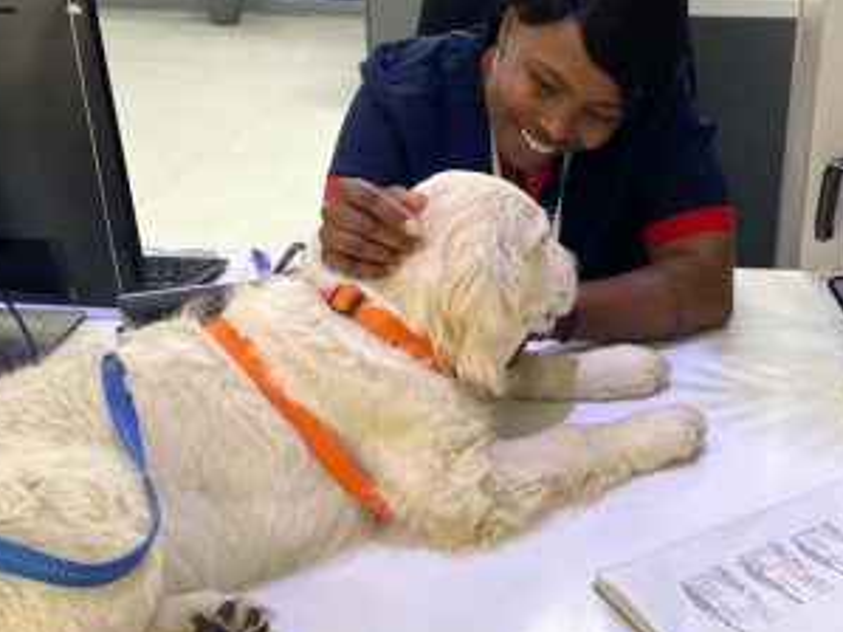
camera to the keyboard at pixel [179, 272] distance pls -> about 2.62 meters
